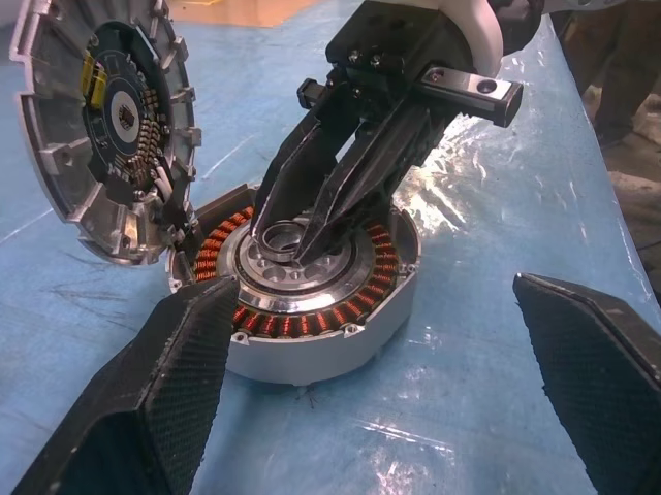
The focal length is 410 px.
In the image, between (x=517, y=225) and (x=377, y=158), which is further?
(x=517, y=225)

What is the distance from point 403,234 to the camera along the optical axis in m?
0.163

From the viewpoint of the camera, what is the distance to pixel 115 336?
0.160 metres

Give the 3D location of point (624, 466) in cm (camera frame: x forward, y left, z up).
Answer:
(6.5, -4.8, -3.5)

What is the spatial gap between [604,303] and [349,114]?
12.1 cm

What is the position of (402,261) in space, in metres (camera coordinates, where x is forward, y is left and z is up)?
(0.159, -0.028, -0.003)

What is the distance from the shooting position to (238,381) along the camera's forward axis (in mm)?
144

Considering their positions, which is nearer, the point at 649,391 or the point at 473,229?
the point at 649,391

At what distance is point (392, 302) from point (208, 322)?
0.234 feet

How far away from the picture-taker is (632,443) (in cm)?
6.3

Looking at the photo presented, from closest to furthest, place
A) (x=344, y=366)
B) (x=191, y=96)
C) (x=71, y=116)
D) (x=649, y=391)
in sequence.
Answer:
(x=649, y=391) → (x=71, y=116) → (x=344, y=366) → (x=191, y=96)

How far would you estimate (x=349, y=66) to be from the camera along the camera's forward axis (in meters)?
0.146

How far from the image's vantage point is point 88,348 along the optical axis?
0.511 feet

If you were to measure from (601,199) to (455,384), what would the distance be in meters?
0.164

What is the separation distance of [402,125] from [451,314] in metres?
0.079

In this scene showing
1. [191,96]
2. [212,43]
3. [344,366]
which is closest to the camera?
[344,366]

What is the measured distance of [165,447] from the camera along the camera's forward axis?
2.46 inches

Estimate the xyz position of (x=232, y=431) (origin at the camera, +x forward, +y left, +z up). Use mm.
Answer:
(131, 32, -58)

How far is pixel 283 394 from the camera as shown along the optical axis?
0.141m

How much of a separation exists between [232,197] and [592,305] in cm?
14.0

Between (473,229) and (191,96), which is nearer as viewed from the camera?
(191,96)

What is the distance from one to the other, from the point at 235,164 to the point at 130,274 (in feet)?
0.346

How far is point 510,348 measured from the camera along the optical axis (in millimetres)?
155
